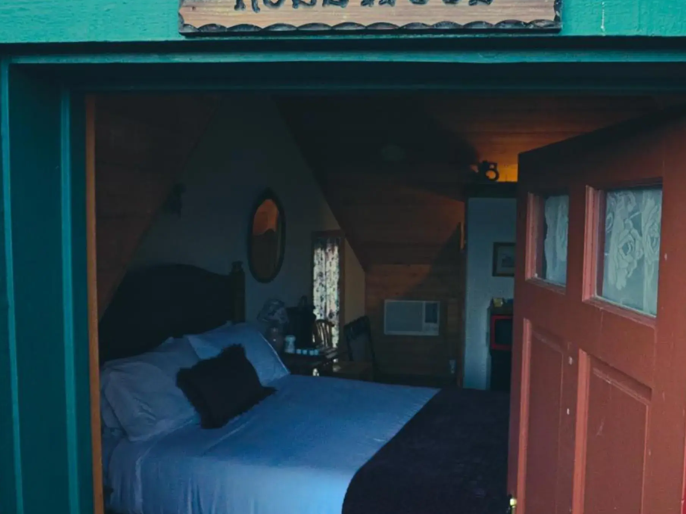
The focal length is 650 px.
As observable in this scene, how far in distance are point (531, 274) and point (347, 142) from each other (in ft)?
14.2

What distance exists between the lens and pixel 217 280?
15.1 ft

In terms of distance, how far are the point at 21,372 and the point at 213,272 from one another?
3658 millimetres

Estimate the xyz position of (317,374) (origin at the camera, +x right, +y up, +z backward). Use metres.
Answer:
(-0.20, -0.94, -5.20)

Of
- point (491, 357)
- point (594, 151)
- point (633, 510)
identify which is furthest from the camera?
point (491, 357)

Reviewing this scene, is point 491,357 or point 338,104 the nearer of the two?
point 338,104

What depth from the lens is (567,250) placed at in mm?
1473

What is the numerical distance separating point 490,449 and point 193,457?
4.71 feet

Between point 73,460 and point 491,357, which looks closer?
point 73,460

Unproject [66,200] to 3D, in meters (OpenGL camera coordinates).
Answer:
(-0.47, 0.10, -1.16)

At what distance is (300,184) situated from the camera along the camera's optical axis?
617 cm

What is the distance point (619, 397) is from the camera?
1.17m

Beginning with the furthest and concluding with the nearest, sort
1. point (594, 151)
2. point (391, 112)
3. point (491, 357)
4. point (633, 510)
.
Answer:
1. point (491, 357)
2. point (391, 112)
3. point (594, 151)
4. point (633, 510)

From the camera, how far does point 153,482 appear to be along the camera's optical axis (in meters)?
3.06

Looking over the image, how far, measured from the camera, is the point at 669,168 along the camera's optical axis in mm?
1018

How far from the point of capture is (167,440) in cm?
329

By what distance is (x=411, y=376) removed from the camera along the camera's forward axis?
25.1 ft

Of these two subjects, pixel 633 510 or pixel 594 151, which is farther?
pixel 594 151

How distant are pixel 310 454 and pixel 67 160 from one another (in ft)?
7.42

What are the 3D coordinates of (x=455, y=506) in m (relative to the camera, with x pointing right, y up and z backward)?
(0.47, -1.04, -2.65)

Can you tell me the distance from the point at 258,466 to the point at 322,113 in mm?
3324

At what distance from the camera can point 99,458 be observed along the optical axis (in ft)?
4.22

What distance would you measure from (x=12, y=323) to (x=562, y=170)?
46.6 inches
